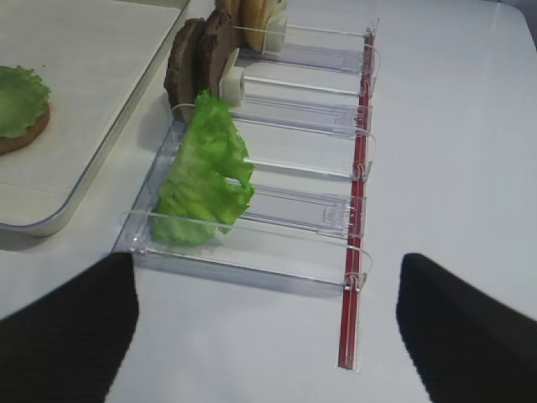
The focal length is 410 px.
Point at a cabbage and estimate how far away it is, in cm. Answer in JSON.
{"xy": [204, 171], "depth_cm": 29.1}
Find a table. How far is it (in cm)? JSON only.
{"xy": [453, 168], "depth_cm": 38.2}
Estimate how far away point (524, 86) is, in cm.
45.8
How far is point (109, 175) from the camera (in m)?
0.36
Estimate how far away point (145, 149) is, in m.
0.38
